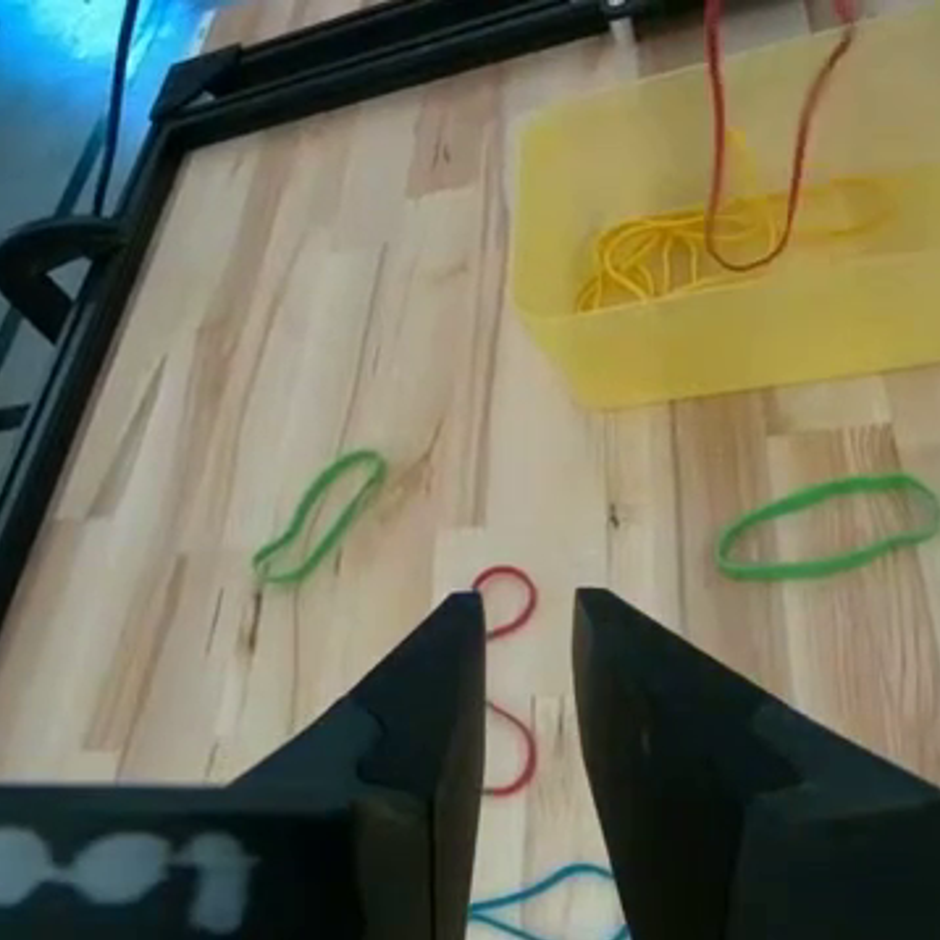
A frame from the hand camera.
TCP to the shallow translucent yellow plastic bin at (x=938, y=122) along tool axis: 279 millimeters.
the shallow translucent yellow plastic bin left/right of gripper: Right.
the shallow translucent yellow plastic bin vertical displacement from TCP boresight, wrist camera: 76 millimeters up.
